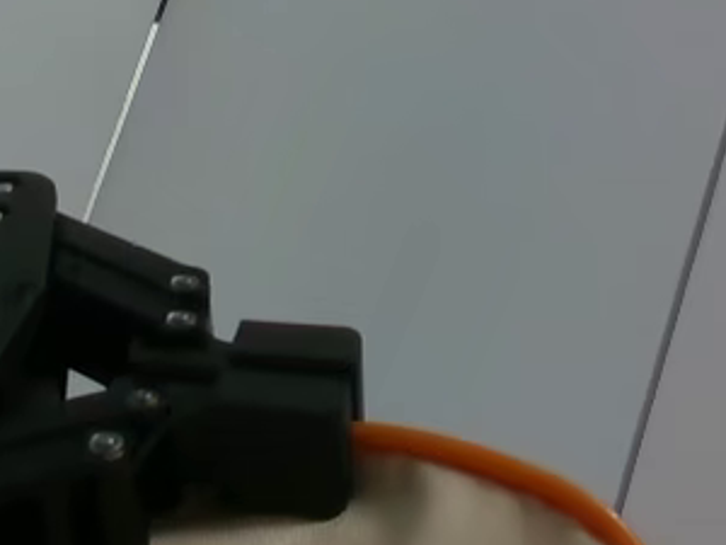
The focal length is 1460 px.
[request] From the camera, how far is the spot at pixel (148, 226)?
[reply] 0.803 metres
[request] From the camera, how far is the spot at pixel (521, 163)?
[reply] 0.747 metres
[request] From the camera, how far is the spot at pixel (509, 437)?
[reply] 0.718 metres
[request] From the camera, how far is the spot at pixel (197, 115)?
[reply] 0.809 metres
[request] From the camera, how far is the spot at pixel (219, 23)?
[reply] 0.816 metres
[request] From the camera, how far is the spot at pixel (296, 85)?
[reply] 0.795 metres
